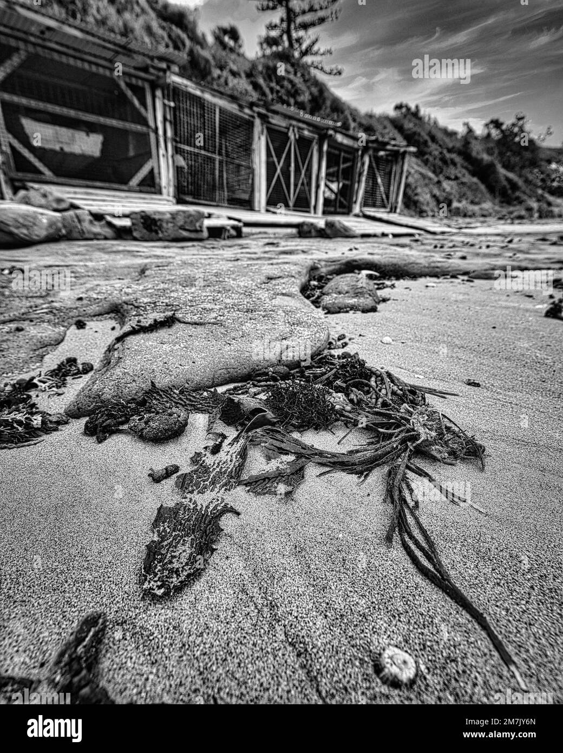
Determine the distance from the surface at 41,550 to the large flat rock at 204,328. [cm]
62.0

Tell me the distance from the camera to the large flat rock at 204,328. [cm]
101.5

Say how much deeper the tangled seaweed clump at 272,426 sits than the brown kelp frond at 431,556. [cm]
21.9

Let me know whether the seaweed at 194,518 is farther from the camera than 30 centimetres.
Yes.

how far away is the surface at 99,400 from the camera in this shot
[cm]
79.1

